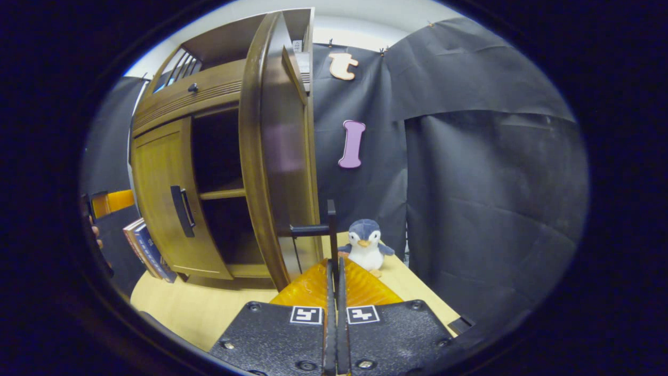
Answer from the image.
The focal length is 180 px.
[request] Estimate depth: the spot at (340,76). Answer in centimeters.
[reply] about 85.5 centimetres
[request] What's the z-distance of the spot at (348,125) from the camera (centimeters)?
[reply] about 93.6 centimetres
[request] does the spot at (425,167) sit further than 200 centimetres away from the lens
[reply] no
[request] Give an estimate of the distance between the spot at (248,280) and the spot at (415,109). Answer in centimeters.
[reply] about 112.8 centimetres
